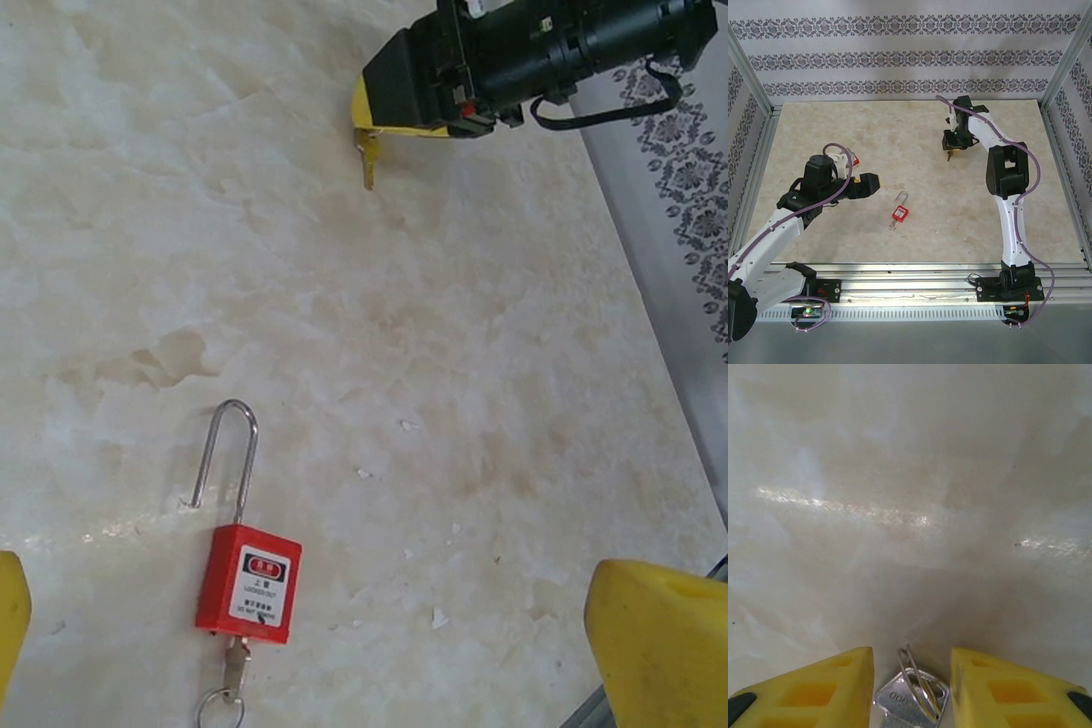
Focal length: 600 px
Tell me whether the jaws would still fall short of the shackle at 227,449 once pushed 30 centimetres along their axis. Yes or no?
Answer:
no
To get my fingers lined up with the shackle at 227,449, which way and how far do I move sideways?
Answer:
4.0 centimetres left
